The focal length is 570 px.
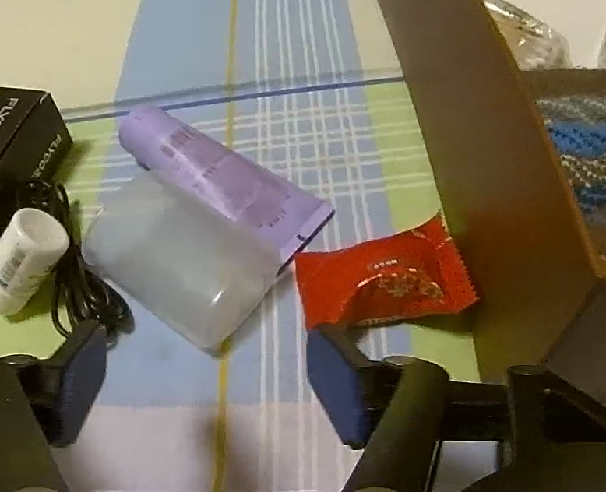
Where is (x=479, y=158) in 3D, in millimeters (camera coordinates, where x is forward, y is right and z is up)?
(186, 59, 28)

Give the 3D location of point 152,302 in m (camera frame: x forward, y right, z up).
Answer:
(0.233, -0.061, -0.024)

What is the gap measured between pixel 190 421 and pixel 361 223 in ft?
0.372

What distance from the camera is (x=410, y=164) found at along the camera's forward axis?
0.912 feet

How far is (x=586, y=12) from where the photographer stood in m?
0.322

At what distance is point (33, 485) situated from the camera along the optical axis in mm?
59

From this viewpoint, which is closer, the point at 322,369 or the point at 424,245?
the point at 322,369

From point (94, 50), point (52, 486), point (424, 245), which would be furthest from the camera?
point (94, 50)

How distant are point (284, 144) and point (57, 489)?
0.805 feet

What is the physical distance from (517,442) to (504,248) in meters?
0.106

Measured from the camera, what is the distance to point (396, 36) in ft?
0.995

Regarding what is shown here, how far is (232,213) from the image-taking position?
25.4cm

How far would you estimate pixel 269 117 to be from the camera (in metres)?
0.301

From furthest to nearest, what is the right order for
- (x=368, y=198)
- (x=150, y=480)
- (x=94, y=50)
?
(x=94, y=50) > (x=368, y=198) > (x=150, y=480)

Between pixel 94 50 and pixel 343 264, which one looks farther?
pixel 94 50

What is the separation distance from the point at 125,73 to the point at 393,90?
161 millimetres

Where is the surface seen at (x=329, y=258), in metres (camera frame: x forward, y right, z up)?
(0.237, 0.011, -0.005)

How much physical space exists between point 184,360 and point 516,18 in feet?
0.768

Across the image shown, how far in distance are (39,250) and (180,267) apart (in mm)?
59

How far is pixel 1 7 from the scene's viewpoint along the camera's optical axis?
0.398 m

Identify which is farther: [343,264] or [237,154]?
[237,154]

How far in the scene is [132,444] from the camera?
0.695ft

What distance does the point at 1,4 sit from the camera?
0.399m
